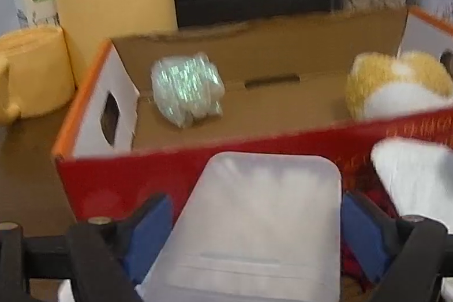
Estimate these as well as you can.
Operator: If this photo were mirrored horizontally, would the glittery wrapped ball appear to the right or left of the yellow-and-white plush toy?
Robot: Right.
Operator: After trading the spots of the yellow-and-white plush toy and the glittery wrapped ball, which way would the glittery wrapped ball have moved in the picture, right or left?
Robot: Right.
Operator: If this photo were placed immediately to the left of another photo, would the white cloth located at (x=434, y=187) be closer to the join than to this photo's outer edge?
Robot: Yes.
